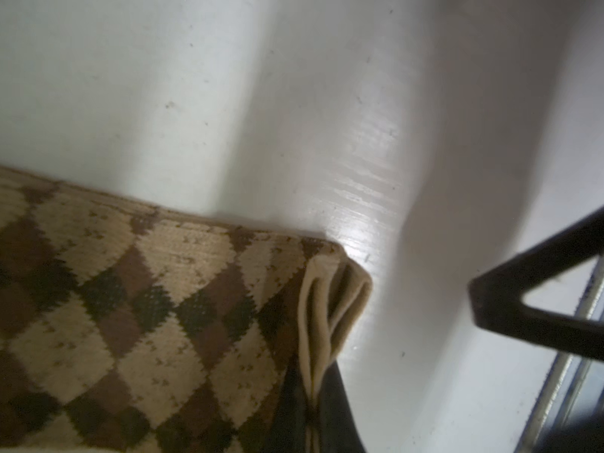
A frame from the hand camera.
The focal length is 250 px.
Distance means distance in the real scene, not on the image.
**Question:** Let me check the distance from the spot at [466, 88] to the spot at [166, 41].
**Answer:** 115 mm

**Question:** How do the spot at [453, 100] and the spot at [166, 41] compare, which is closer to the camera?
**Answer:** the spot at [166, 41]

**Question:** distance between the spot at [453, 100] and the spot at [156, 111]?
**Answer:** 114 mm

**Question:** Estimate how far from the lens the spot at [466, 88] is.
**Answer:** 104 mm

